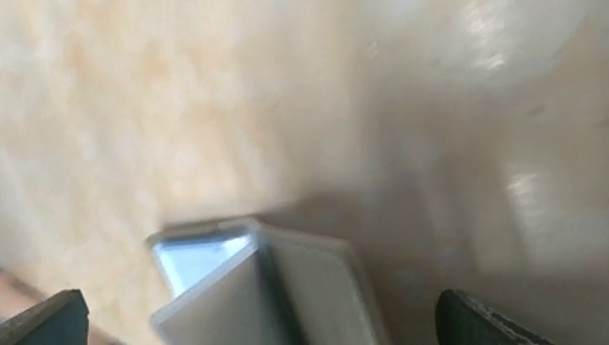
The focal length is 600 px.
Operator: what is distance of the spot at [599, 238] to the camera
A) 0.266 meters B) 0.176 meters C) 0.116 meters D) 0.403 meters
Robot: C)
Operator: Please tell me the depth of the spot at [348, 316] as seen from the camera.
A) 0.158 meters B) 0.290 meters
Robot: A)
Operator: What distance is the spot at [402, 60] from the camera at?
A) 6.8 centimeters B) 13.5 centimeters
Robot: B)
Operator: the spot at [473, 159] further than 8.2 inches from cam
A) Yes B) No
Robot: B)
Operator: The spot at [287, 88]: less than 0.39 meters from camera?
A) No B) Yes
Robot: B)
